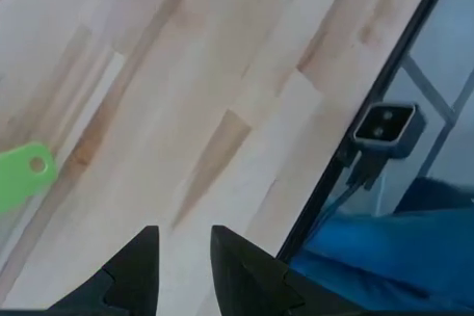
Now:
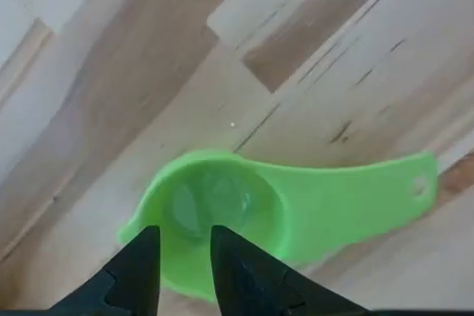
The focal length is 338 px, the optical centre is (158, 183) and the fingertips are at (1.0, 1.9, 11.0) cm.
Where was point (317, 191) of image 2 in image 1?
out of view
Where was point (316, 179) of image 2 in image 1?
out of view
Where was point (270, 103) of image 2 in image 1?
out of view
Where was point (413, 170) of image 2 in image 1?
[28, 157]
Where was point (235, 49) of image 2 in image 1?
out of view
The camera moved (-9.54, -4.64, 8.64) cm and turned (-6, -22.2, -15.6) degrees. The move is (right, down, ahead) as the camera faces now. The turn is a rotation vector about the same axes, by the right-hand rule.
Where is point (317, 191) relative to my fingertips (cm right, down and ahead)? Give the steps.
Same point in image 1: out of view, so can't triangulate
Depth ≈ 13.7 cm
Right of the camera = (x − centre x) × depth / focal length = (317 − 158) × 13.7 / 338 = 6.4 cm
Down from the camera = (y − centre y) × depth / focal length = (191 − 183) × 13.7 / 338 = 0.3 cm
From the fingertips = (right, down, depth) − fingertips = (6.4, 0.3, 13.7) − (1.0, 1.9, 11.0) = (5.4, -1.6, 2.7) cm
Is that point where the fingertips would close? no
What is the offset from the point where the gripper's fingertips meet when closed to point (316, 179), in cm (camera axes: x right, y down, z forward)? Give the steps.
Same point in image 1: out of view, so can't triangulate
Depth ≈ 13.5 cm
Right of the camera = (x − centre x) × depth / focal length = (316 − 158) × 13.5 / 338 = 6.3 cm
Down from the camera = (y − centre y) × depth / focal length = (179 − 183) × 13.5 / 338 = -0.2 cm
From the fingertips = (right, down, depth) − fingertips = (6.3, -0.2, 13.5) − (1.0, 1.9, 11.0) = (5.3, -2.1, 2.5) cm
Is that point where the fingertips would close? no
